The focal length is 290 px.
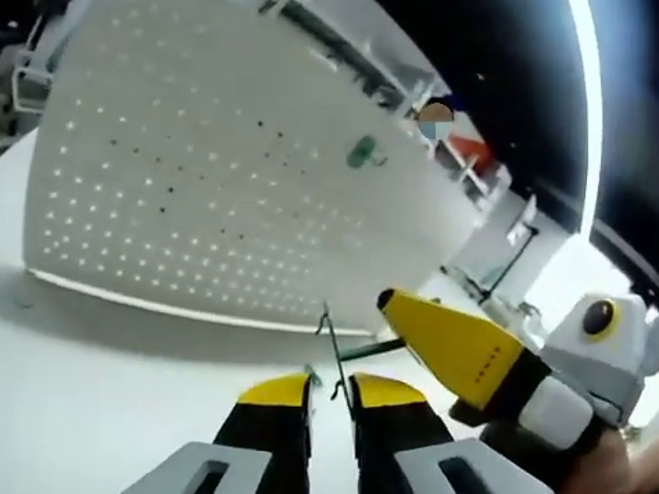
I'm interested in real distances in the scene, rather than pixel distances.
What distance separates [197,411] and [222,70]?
14.14 inches

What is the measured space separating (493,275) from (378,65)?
2.02 meters

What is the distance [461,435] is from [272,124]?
2.247 feet

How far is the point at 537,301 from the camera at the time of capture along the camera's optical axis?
4.08m

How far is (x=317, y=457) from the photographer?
0.32 m

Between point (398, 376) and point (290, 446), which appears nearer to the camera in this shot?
point (290, 446)

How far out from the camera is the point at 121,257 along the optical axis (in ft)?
0.94

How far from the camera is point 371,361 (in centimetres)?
58.5

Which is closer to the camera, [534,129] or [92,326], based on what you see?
[92,326]

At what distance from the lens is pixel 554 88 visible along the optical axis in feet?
6.34

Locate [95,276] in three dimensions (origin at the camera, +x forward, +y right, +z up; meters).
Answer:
(0.280, -0.290, -0.040)

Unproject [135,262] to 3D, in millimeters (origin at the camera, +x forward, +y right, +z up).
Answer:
(299, -233, -21)

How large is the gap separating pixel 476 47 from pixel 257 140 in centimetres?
310.7

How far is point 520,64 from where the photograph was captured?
6.532ft

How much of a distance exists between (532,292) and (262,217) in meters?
5.32

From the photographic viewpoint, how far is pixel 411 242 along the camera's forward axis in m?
0.52

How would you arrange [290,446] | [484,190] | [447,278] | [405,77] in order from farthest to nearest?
[484,190], [405,77], [447,278], [290,446]

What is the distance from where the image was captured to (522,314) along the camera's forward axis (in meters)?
2.89

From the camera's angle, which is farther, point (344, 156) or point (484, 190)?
point (484, 190)

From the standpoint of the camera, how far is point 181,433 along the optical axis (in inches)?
9.40

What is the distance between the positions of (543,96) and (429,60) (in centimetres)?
146.0

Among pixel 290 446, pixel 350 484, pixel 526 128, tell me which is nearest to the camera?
pixel 290 446

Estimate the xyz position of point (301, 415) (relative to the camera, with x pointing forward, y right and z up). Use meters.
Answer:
(0.078, -0.008, -0.051)
